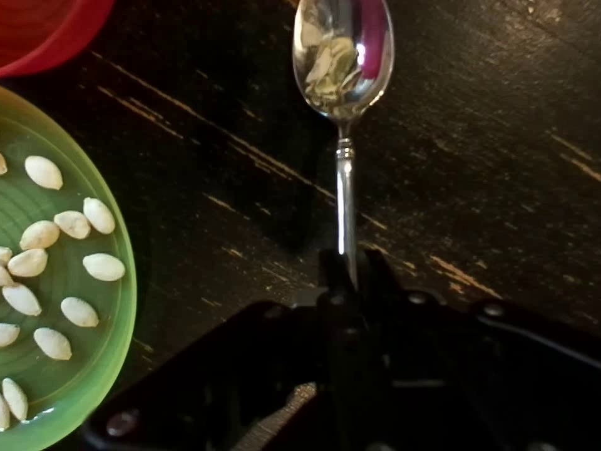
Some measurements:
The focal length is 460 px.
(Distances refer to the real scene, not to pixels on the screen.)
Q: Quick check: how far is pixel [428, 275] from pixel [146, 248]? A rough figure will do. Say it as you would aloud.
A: one hundred thirty-six millimetres
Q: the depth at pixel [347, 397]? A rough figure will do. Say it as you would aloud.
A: eighty-four millimetres
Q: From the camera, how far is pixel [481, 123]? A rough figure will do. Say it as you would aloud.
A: two hundred nine millimetres
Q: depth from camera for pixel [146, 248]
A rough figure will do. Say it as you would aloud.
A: two hundred nineteen millimetres
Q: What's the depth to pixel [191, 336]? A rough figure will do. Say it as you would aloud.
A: two hundred twenty-six millimetres
